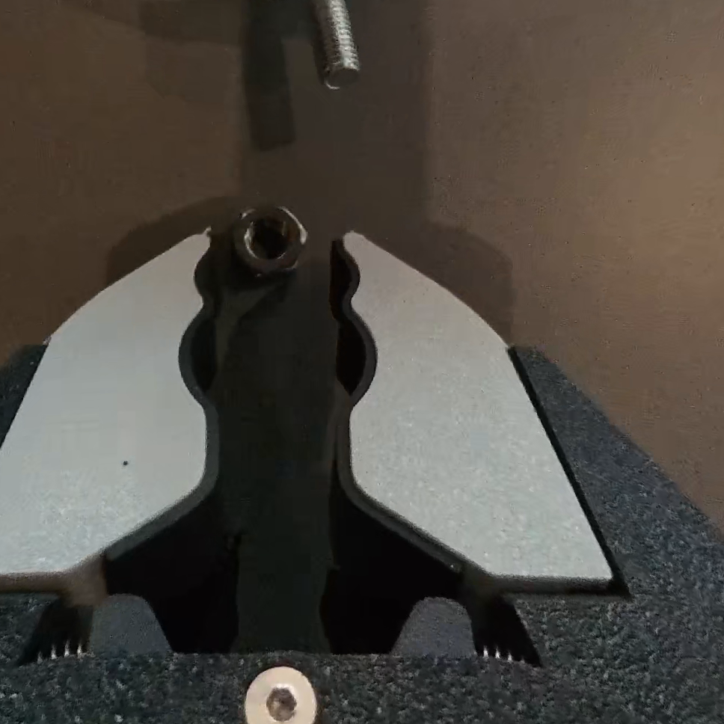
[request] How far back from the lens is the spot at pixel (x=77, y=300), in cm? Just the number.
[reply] 14.0
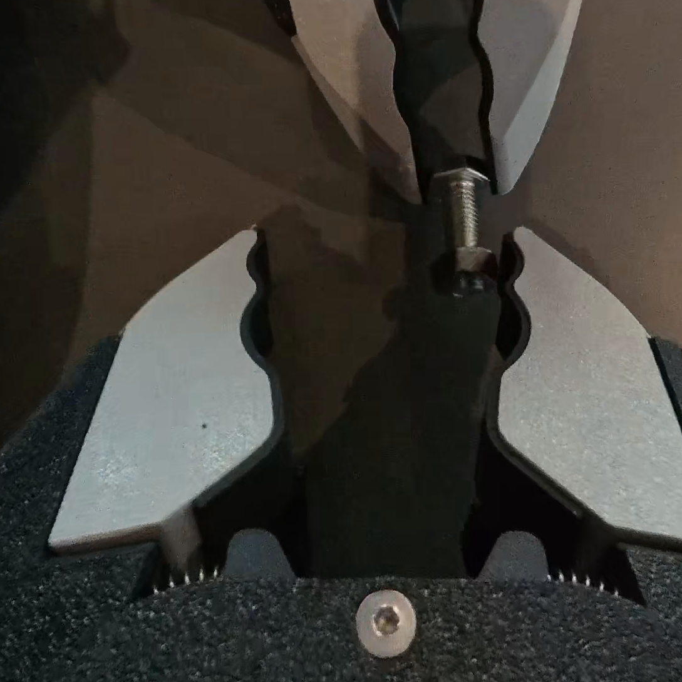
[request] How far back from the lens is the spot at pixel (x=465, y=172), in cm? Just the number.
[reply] 13.0
